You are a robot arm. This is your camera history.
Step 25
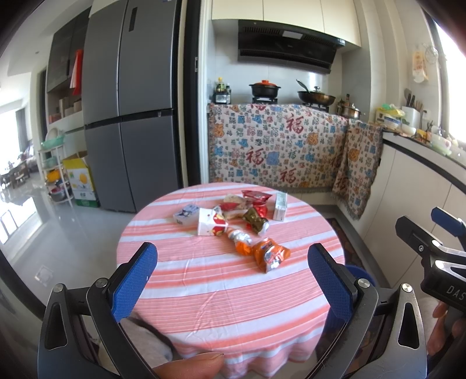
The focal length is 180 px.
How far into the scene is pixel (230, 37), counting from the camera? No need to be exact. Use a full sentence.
The depth at pixel (230, 37) is 1230 mm.
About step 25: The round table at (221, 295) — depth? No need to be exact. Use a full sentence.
Measured from the camera, the round table at (221, 295) is 338 mm away.
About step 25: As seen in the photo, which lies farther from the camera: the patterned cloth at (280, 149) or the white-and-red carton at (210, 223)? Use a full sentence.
When the patterned cloth at (280, 149) and the white-and-red carton at (210, 223) are compared by camera distance, the farther is the patterned cloth.
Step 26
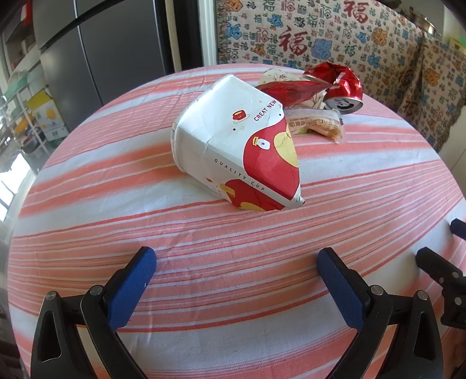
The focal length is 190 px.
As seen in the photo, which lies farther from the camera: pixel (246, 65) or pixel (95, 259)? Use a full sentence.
When pixel (246, 65) and pixel (95, 259) are compared by camera distance, the farther is pixel (246, 65).
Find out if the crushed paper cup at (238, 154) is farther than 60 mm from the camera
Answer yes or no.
Yes
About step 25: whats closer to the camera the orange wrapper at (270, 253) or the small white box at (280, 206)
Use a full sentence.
When the orange wrapper at (270, 253) and the small white box at (280, 206) are compared by distance to the camera, the closer is the orange wrapper.
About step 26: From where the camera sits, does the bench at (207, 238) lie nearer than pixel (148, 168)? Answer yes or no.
Yes
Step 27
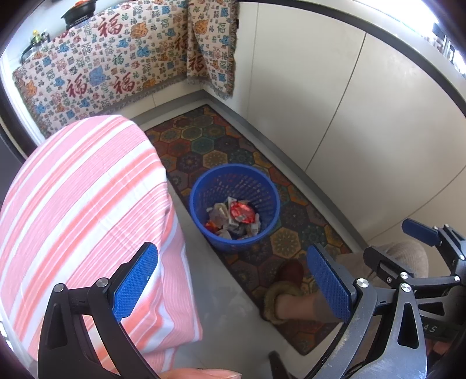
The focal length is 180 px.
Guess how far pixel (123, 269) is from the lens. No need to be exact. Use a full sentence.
From the look of it, pixel (123, 269) is 77 mm from the camera.
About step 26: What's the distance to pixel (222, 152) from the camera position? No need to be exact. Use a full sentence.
From the look of it, pixel (222, 152) is 99 mm from the camera.
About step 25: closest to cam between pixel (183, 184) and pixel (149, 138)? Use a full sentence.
From the camera's viewpoint, the closer of pixel (183, 184) and pixel (149, 138) is pixel (149, 138).
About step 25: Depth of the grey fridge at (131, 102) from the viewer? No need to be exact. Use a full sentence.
The depth of the grey fridge at (131, 102) is 965 mm.
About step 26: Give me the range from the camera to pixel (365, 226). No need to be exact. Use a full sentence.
Pixel (365, 226) appears at a camera distance of 116 mm.
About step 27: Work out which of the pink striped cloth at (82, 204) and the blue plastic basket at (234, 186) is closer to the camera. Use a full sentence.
Of the two, the pink striped cloth at (82, 204) and the blue plastic basket at (234, 186), the one nearest the camera is the pink striped cloth.
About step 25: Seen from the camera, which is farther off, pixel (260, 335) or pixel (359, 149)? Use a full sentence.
Of the pair pixel (260, 335) and pixel (359, 149), the one farther out is pixel (359, 149).
